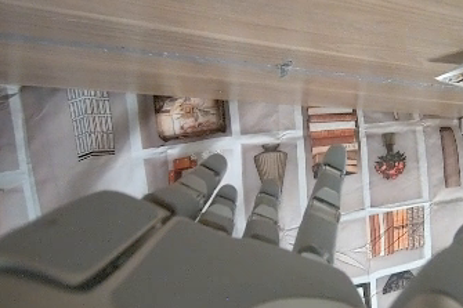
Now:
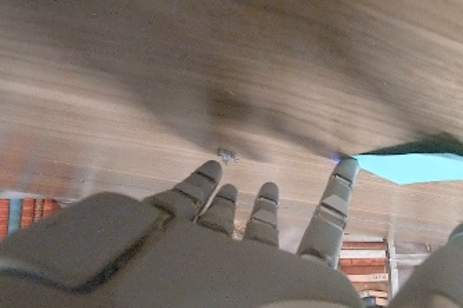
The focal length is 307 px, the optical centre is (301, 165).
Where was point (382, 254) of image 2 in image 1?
[351, 125]
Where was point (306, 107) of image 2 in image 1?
out of view
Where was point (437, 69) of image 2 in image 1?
out of view
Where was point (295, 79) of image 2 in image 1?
out of view
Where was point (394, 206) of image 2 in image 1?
[362, 38]
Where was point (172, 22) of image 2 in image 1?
out of view
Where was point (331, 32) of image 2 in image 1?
out of view
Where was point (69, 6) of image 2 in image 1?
out of view
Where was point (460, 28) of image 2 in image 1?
out of view
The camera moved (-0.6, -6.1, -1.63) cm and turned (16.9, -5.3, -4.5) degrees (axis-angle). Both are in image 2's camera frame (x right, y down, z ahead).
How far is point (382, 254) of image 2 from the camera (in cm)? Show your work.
Match in image 1: (351, 125)
Lens distortion: small, but non-square pixels can throw off triangulation
Depth ≈ 76.0 cm
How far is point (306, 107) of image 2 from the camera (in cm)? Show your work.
Match in image 1: out of view, so can't triangulate
Depth ≈ 13.7 cm
